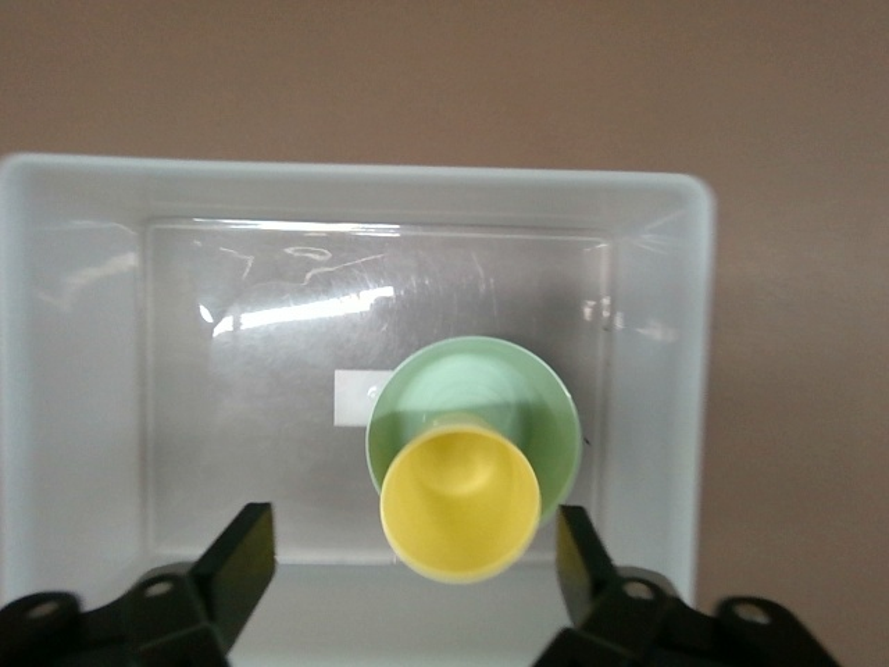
Prompt: Is the yellow cup @ (x=461, y=492) still farther away than 70 millimeters along the line the tool tip is pointing?
Response: Yes

Prompt: Could you work out how far sideways the hand needs to shift to line up with the yellow cup @ (x=461, y=492)? Tell me briefly.
Response: Around 18 millimeters right.

